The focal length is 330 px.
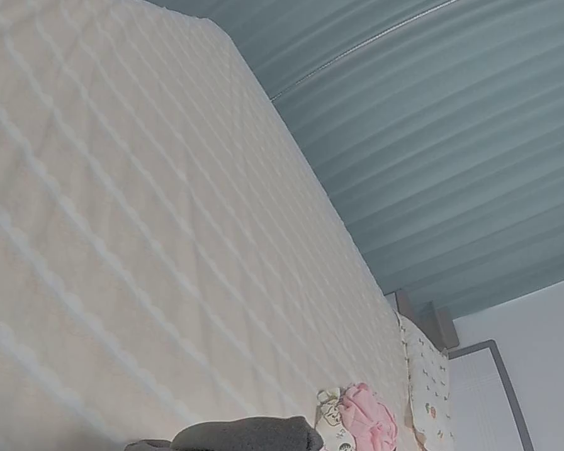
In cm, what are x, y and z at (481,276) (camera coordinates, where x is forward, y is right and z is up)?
(179.1, 122.2, -27.4)

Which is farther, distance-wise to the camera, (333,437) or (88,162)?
(333,437)

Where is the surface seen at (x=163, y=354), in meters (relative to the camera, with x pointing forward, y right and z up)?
(0.361, -0.145, -0.151)

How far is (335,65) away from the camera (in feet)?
4.954

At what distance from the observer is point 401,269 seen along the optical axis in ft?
6.200

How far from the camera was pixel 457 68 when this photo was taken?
138.2cm

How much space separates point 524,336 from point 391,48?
5.445 ft

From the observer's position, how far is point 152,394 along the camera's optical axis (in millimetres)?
318

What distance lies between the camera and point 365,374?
34.68 inches

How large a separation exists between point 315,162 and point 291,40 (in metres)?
0.616

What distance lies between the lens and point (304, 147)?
170.5 centimetres

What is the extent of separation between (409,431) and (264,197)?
99.6 centimetres

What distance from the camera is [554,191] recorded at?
1478 millimetres

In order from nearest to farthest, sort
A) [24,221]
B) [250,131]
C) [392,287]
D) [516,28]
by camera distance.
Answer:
[24,221] → [250,131] → [516,28] → [392,287]

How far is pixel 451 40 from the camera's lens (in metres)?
1.339

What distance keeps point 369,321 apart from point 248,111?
2.769 ft

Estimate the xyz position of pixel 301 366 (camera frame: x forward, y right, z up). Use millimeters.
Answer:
(613, 39, -281)

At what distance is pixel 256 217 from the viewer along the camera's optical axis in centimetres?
74.3

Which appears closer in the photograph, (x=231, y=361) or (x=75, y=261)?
(x=75, y=261)

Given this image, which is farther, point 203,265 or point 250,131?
point 250,131

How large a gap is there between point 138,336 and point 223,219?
1.015 feet

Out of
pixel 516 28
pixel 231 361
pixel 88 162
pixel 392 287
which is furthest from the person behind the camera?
pixel 392 287

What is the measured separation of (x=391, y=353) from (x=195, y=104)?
3.681ft
